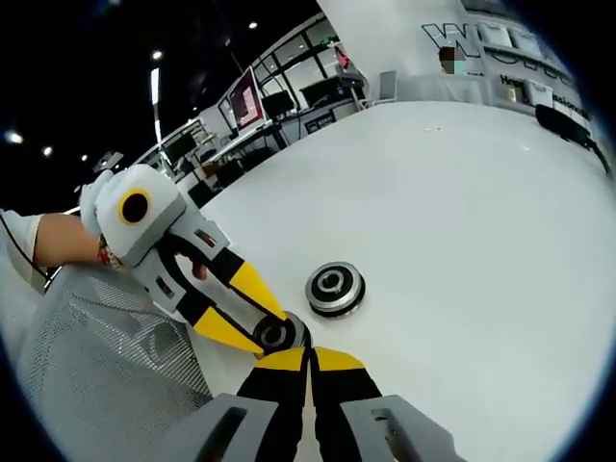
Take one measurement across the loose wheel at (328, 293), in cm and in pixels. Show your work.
Physical size ≈ 4.3 cm
Endpoints: (309, 306), (359, 273)
Apparent size = √((359 − 309)² + (306 − 273)²) = 60 px
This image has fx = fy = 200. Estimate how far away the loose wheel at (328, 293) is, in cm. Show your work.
Depth = focal length × physical size ÷ apparent size = 200 × 4.3 ÷ 60 = 14.3 cm
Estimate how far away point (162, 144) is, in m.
3.476
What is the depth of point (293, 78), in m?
2.746
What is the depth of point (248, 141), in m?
0.657
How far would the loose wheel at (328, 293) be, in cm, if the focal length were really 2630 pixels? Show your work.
Depth = focal length × physical size ÷ apparent size = 2630 × 4.3 ÷ 60 = 188.5 cm
